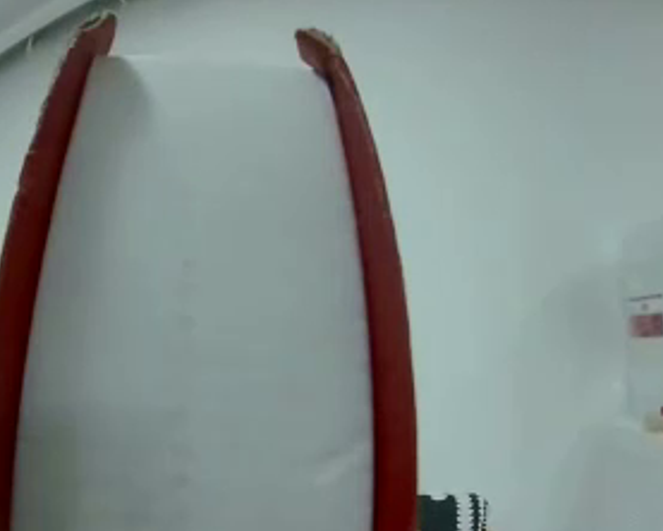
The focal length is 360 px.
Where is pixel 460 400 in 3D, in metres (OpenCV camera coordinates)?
(0.365, 0.348, 0.977)

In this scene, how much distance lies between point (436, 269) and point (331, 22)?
2.958ft

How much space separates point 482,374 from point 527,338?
0.161 metres

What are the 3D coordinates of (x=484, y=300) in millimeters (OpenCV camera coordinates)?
(421, 84, 1029)

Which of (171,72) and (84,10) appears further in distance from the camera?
(84,10)

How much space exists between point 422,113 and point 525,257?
503 mm

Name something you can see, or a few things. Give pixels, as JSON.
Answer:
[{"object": "book", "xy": [190, 414]}]

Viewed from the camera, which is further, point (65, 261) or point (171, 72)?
point (171, 72)

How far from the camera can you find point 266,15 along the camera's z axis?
1.252 meters

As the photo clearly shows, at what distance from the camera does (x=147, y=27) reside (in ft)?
4.193

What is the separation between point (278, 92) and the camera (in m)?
0.089

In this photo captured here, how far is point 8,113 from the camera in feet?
4.051

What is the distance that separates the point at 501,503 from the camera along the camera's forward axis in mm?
915

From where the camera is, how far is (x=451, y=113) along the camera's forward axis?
1.142m

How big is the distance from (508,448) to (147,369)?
114.4 centimetres

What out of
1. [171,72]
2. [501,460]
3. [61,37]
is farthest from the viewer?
[61,37]

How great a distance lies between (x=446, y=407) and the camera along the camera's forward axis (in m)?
0.973

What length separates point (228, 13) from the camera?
1266mm
